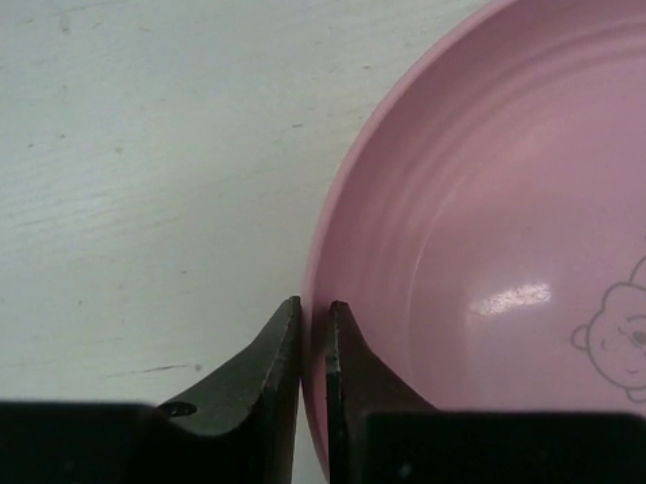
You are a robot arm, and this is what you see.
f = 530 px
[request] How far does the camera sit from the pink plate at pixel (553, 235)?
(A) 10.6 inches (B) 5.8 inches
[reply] B
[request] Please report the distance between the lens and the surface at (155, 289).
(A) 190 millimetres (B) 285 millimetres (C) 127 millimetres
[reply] A
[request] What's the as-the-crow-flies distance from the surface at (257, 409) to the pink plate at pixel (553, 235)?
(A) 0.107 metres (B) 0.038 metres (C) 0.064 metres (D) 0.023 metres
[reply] A
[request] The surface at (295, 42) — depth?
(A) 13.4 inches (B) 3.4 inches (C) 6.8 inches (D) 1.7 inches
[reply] C
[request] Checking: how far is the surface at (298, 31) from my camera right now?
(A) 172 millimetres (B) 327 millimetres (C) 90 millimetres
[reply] A
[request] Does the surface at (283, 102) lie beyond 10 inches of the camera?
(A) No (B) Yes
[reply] A
